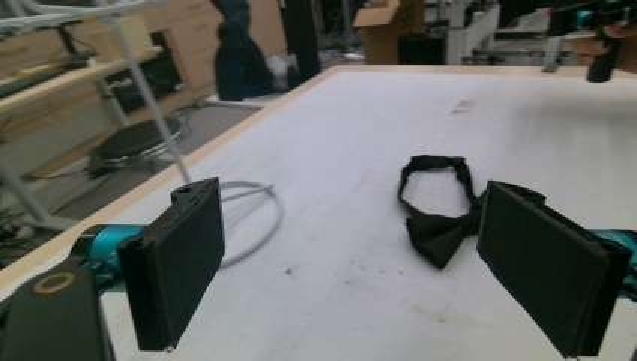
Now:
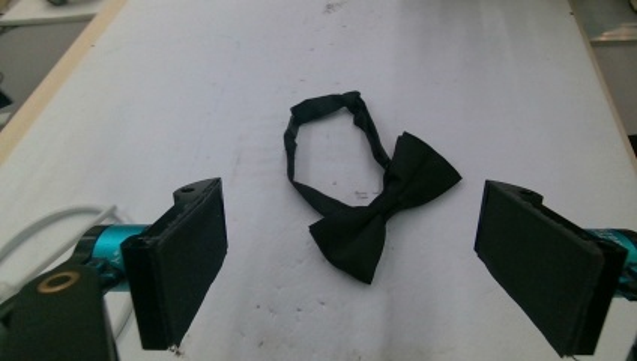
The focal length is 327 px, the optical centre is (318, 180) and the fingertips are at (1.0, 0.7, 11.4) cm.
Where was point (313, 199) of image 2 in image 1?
[412, 211]
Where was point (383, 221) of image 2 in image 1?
[462, 232]
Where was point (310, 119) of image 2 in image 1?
[422, 168]
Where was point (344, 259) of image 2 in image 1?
[426, 247]
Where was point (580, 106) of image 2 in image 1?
out of view
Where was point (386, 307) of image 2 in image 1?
[450, 287]
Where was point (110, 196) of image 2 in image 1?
[270, 181]
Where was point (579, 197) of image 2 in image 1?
out of view
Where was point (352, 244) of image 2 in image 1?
[433, 240]
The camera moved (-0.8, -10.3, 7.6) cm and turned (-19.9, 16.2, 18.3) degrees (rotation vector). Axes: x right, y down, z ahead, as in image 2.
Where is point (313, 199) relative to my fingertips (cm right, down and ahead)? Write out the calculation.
Same point in image 1: (412, 211)
Lens distortion: small
Corrected for the turn = (412, 211) rotated by (19.9, -16.2, -18.3) degrees = (306, 81)
Parallax in y = 81 − 199 = -118 px
Pixels from centre = 81 − 180 = -99 px
Depth = (focal length × move down − pixels from centre × move ahead) ÷ parallax = (327 × (-10.3) − (-99) × 7.6) ÷ (-118) = (-3368.1 − (-752.4)) ÷ (-118) = -2615.7 ÷ (-118) = 22.2 cm
Right of the camera = (x − centre x) × depth ÷ focal length = (313 − 318) × 22.2 ÷ 327 = -0.3 cm
Down from the camera = (y − centre y) × depth ÷ focal length = (199 − 180) × 22.2 ÷ 327 = 1.3 cm
Offset = (right, down, depth) − fingertips = (-0.3, 1.3, 22.2) − (1.0, 0.7, 11.4) = (-1.3, 0.6, 10.8) cm
If I closed now, would that point be between the fingertips? no
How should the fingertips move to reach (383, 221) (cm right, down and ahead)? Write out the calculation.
Same point in image 1: (462, 232)
Lens distortion: small
Corrected for the turn = (462, 232) rotated by (19.9, -16.2, -18.3) degrees = (355, 87)
Parallax in y = 87 − 221 = -134 px
Pixels from centre = 87 − 180 = -93 px
Depth = (focal length × move down − pixels from centre × move ahead) ÷ parallax = (327 × (-10.3) − (-93) × 7.6) ÷ (-134) = (-3368.1 − (-706.8)) ÷ (-134) = -2661.3 ÷ (-134) = 19.9 cm
Right of the camera = (x − centre x) × depth ÷ focal length = (383 − 318) × 19.9 ÷ 327 = 4.0 cm
Down from the camera = (y − centre y) × depth ÷ focal length = (221 − 180) × 19.9 ÷ 327 = 2.5 cm
Offset = (right, down, depth) − fingertips = (4.0, 2.5, 19.9) − (1.0, 0.7, 11.4) = (3.0, 1.8, 8.5) cm
If I closed now, would that point be between the fingertips? no
